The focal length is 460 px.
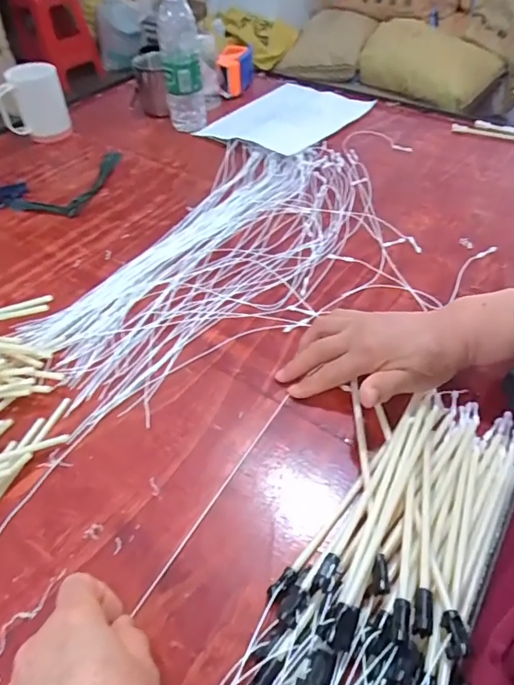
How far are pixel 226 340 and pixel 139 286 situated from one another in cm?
12.7

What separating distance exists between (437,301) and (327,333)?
0.157 meters

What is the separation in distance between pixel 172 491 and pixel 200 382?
10.8 centimetres

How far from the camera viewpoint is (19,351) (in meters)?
0.428

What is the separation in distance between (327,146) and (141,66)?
14.20 inches

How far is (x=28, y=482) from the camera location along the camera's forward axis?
37.5 centimetres

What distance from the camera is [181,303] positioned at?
50.2 cm

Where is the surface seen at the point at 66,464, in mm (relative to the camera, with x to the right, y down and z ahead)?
(-160, 103, 384)

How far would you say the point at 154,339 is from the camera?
0.472 metres

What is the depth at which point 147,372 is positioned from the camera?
1.461 feet

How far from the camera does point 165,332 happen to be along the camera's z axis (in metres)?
0.477

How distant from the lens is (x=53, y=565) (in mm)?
333

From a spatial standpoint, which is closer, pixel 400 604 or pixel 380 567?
pixel 400 604

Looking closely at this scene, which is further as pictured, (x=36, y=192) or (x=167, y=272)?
(x=36, y=192)

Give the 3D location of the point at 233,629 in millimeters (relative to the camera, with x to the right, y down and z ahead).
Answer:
(-16, 190, 308)

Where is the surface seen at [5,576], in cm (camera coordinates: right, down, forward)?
(-18.0, 16.7, 32.9)

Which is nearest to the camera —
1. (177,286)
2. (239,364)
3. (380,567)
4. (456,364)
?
(380,567)

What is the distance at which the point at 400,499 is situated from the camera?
1.121 feet

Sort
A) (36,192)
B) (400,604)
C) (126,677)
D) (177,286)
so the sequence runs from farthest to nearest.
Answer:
(36,192), (177,286), (400,604), (126,677)

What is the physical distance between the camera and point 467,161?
713 millimetres

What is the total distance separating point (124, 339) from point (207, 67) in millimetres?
670

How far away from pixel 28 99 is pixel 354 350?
691mm

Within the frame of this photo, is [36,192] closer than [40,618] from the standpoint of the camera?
No
